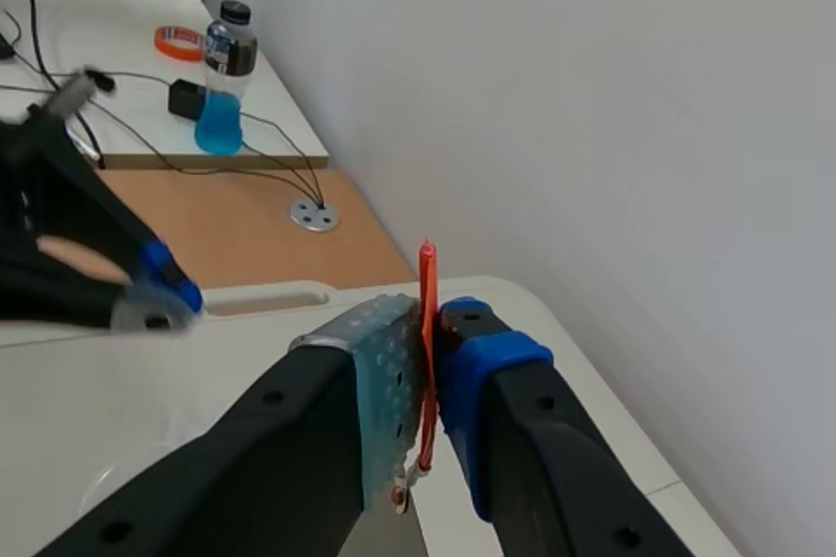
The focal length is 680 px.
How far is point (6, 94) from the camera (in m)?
0.94
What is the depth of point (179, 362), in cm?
50.0
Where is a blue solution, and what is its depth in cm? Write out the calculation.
Pixel: (220, 121)
Opposite edges: (218, 92), (218, 154)
Size in the image = 154 − 92 = 62 px
Real size ≈ 9.3 cm
Depth = focal length × real size ÷ size in the image = 680 × 9.3 ÷ 62 = 102.0 cm
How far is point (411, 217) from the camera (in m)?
1.02
